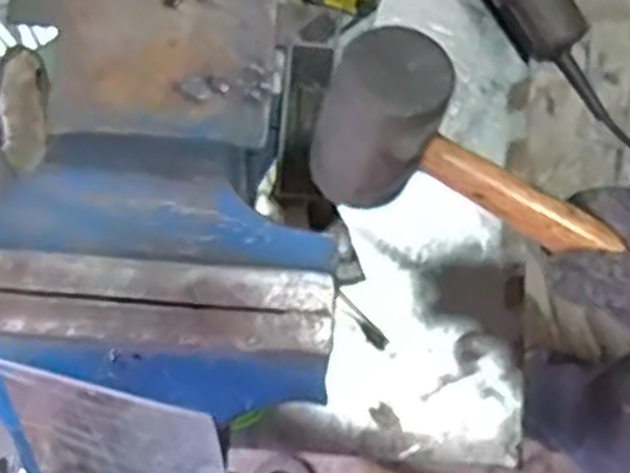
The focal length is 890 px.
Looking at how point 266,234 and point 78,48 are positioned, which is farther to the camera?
point 78,48

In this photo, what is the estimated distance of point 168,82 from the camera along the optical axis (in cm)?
60.7

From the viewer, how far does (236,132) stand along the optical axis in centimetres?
60.4

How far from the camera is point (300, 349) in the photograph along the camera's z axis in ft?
1.664

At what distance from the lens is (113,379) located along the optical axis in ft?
1.685

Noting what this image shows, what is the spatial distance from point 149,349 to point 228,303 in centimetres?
5.3

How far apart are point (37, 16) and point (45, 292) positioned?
377mm

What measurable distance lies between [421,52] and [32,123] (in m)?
0.386

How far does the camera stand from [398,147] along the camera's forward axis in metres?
0.457

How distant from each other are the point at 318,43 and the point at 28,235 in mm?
365

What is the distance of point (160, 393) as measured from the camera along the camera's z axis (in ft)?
1.695

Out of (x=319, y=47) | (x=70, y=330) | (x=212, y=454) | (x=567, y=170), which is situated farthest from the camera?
(x=567, y=170)

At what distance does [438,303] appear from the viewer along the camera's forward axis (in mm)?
786

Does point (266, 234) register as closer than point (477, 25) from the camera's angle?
Yes

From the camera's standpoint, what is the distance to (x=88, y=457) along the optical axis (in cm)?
40.1

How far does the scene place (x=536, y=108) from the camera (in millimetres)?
1342

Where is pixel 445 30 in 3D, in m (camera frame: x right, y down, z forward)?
(0.118, -0.186, 0.811)

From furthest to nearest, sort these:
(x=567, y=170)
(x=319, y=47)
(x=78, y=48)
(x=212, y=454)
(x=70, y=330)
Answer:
(x=567, y=170)
(x=319, y=47)
(x=78, y=48)
(x=70, y=330)
(x=212, y=454)

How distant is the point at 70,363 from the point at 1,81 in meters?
0.314

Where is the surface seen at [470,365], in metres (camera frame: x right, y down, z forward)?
(0.132, 0.110, 0.772)

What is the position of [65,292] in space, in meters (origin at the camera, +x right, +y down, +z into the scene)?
(-0.142, 0.032, 0.502)

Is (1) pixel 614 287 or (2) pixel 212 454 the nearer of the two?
(2) pixel 212 454

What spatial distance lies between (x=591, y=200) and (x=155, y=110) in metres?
0.290
